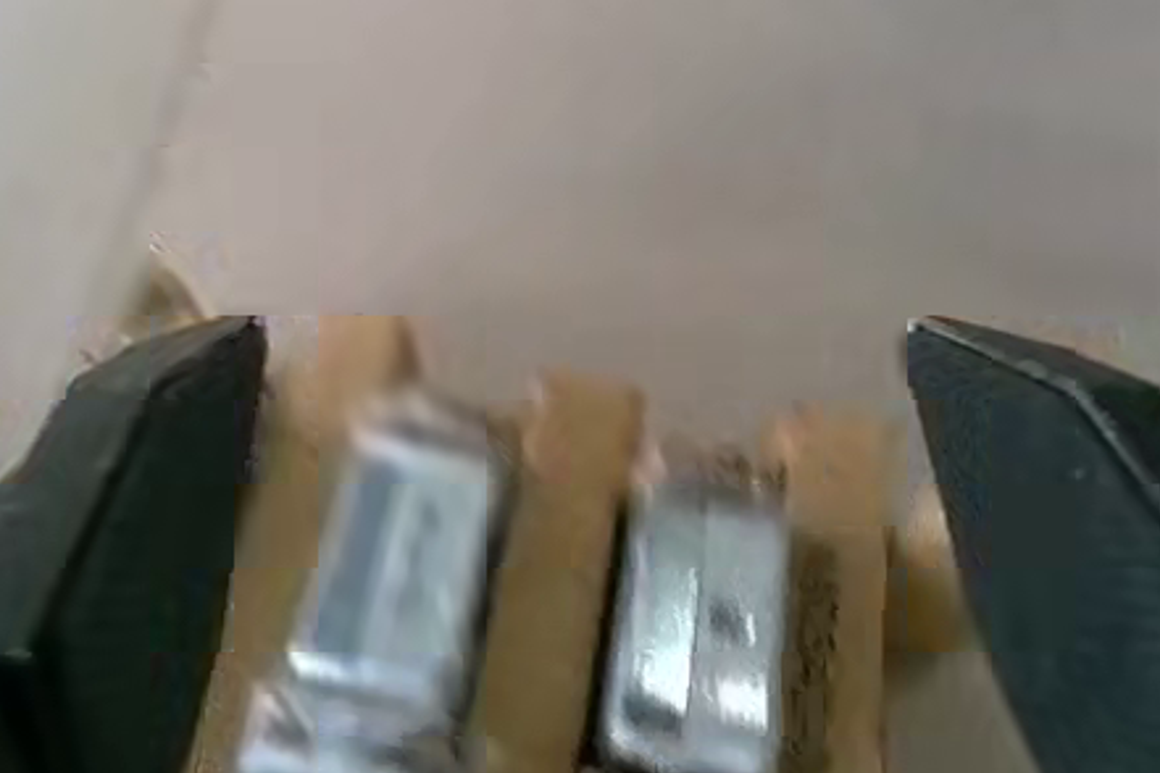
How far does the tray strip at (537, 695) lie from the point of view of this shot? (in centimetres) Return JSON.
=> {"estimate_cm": 15.3}
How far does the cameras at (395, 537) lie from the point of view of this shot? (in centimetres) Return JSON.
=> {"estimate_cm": 15.2}
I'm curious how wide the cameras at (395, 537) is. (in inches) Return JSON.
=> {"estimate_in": 1.0}
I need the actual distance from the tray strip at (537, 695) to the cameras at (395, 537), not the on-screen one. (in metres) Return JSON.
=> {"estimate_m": 0.032}
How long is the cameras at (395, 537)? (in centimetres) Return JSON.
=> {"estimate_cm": 4.6}
